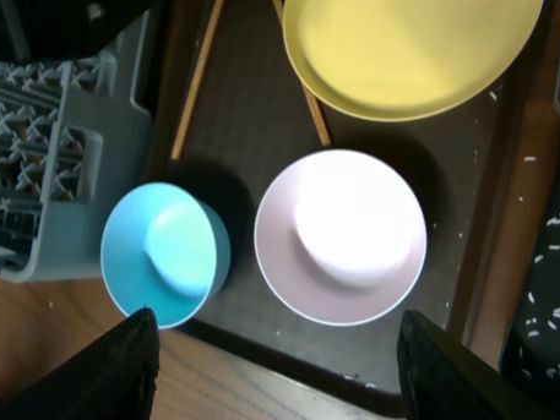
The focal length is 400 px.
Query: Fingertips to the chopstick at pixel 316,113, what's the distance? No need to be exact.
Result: 0.26 meters.
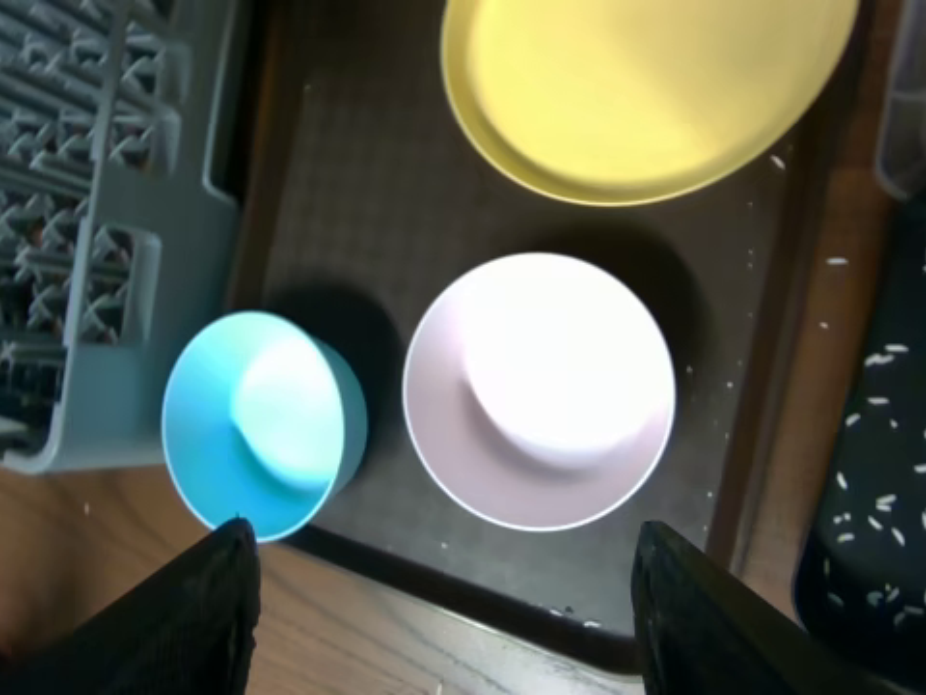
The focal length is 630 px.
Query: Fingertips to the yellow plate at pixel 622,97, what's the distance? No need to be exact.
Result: 0.28 meters.
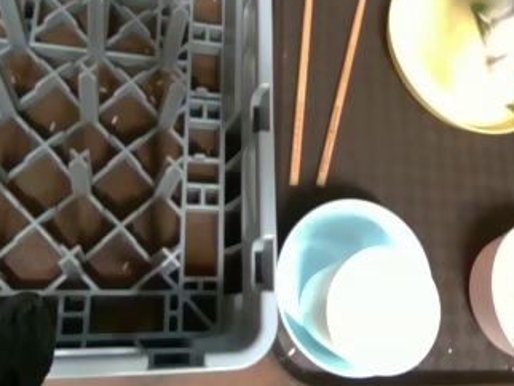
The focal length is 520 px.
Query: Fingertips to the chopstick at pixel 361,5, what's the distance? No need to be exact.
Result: 0.44 meters.
